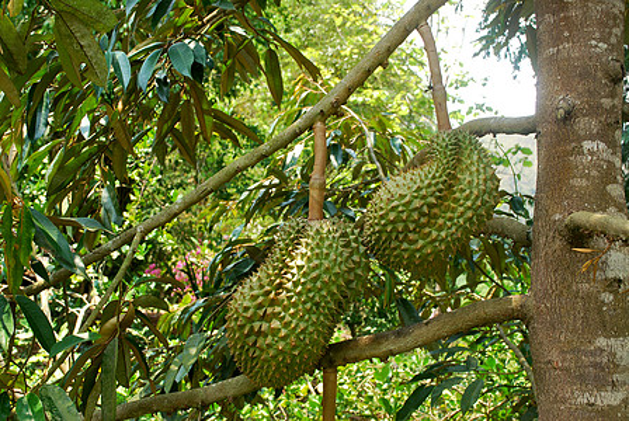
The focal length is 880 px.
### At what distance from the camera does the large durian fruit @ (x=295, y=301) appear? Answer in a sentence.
I'd say 4.1 ft.

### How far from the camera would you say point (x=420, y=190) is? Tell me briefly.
Looks like 4.2 ft.

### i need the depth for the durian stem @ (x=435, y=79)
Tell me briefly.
Roughly 4.3 ft from the viewpoint.

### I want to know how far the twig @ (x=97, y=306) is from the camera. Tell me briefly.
3.6 ft, roughly.

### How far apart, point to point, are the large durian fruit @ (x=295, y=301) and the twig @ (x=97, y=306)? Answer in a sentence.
It comes to 0.9 ft.

